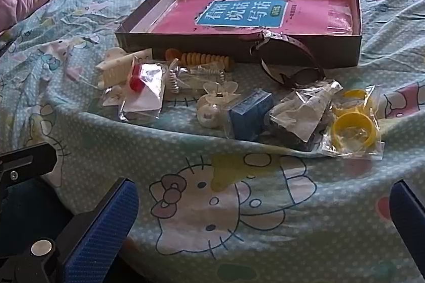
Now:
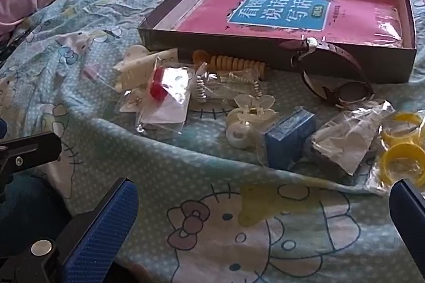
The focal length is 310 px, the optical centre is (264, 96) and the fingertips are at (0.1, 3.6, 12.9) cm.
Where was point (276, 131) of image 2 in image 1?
[239, 107]
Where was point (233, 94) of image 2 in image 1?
[202, 83]
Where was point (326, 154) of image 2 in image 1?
[282, 124]
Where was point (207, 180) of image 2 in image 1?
[183, 154]
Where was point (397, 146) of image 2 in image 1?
[345, 116]
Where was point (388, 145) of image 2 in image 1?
[338, 116]
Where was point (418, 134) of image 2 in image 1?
[363, 105]
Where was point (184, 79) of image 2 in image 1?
[159, 73]
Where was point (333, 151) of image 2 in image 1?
[288, 121]
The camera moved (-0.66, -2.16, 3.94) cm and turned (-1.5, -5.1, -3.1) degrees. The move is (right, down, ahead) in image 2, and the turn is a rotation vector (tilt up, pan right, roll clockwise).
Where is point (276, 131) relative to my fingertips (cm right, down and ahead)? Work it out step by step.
In image 1: (239, 107)
Lens distortion: small
With the camera's turn undone = (239, 107) rotated by (1.5, 5.1, 3.1) degrees = (266, 98)
Disparity in y = 98 − 131 = -33 px
Pixels from centre = 98 − 96 = 2 px
Depth = (focal length × move down − pixels from centre × move ahead) ÷ disparity = (310 × (-2.16) − 2 × 3.94) ÷ (-33) = (-669.6 − 7.88) ÷ (-33) = -677.48 ÷ (-33) = 20.5 cm
Right of the camera = (x − centre x) × depth ÷ focal length = (276 − 264) × 20.5 ÷ 310 = 0.8 cm
Down from the camera = (y − centre y) × depth ÷ focal length = (131 − 96) × 20.5 ÷ 310 = 2.3 cm
From the fingertips = (right, down, depth) − fingertips = (0.8, 2.3, 20.5) − (0.1, 3.6, 12.9) = (0.7, -1.3, 7.6) cm
Between the fingers? no
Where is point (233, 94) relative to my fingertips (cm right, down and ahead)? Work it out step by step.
In image 1: (202, 83)
Lens distortion: small
With the camera's turn undone = (202, 83) rotated by (1.5, 5.1, 3.1) degrees = (231, 73)
Disparity in y = 73 − 94 = -21 px
Pixels from centre = 73 − 96 = -23 px
Depth = (focal length × move down − pixels from centre × move ahead) ÷ disparity = (310 × (-2.16) − (-23) × 3.94) ÷ (-21) = (-669.6 − (-90.62)) ÷ (-21) = -578.98 ÷ (-21) = 27.6 cm
Right of the camera = (x − centre x) × depth ÷ focal length = (233 − 264) × 27.6 ÷ 310 = -2.8 cm
Down from the camera = (y − centre y) × depth ÷ focal length = (94 − 96) × 27.6 ÷ 310 = -0.2 cm
From the fingertips = (right, down, depth) − fingertips = (-2.8, -0.2, 27.6) − (0.1, 3.6, 12.9) = (-2.9, -3.8, 14.7) cm
Between the fingers? no
